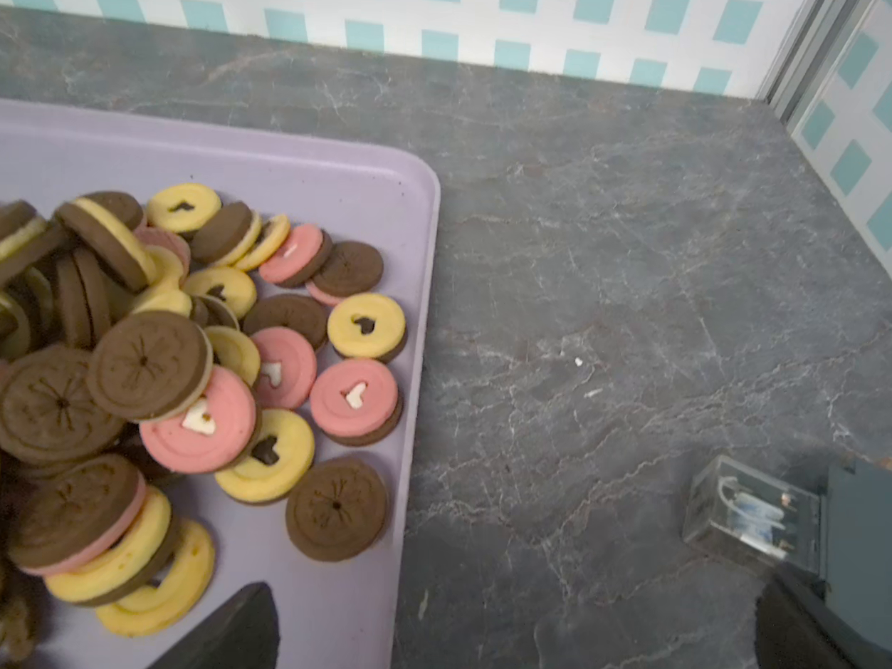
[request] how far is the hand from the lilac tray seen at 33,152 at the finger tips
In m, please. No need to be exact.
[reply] 0.32
